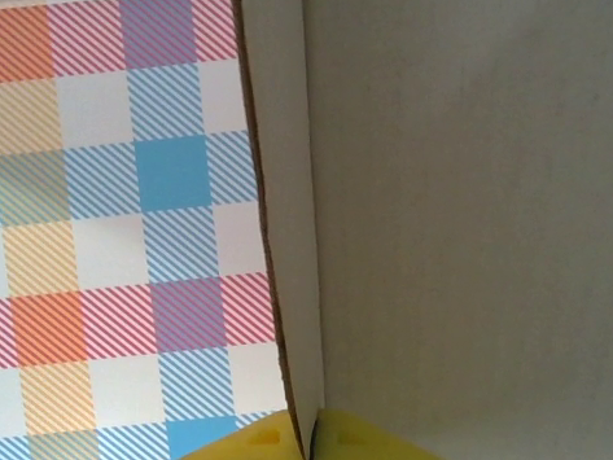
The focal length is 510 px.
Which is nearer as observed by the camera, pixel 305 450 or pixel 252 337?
pixel 305 450

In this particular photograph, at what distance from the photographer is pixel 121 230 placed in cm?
62.2

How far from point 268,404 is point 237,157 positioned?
0.309 m

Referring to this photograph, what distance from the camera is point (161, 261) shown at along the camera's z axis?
62.4 cm

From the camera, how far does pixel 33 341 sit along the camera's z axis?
62.0 cm

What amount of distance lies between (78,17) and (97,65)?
0.062 metres

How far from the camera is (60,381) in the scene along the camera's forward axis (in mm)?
622

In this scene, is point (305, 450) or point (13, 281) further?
point (13, 281)

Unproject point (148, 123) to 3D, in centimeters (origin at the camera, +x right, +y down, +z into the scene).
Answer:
(-19.3, -12.9, 62.2)

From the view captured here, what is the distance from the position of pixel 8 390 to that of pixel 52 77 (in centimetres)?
39.2

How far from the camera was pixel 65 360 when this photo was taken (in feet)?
2.039

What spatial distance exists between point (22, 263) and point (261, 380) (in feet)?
1.077

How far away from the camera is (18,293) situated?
619mm

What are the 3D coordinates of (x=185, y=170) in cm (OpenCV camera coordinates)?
(-14.7, -7.2, 62.4)

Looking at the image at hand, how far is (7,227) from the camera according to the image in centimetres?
61.8

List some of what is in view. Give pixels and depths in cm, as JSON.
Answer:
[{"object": "plaid wall", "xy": [73, 193], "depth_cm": 62.0}]

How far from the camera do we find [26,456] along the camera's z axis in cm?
62.1
